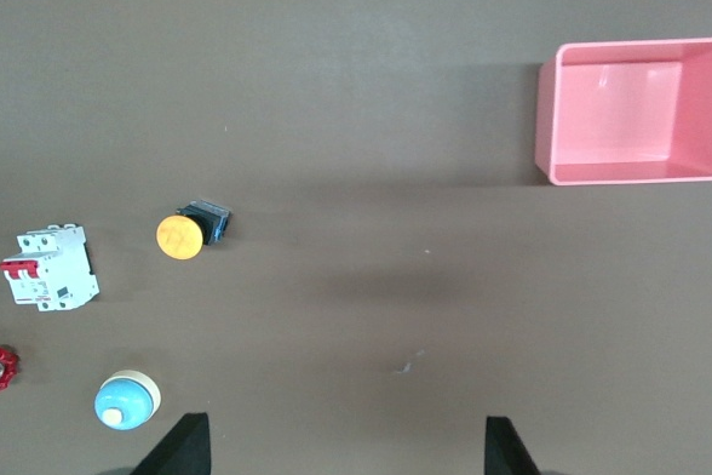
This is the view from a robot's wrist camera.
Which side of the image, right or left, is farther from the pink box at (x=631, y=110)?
Left
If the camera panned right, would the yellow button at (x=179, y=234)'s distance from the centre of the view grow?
Yes
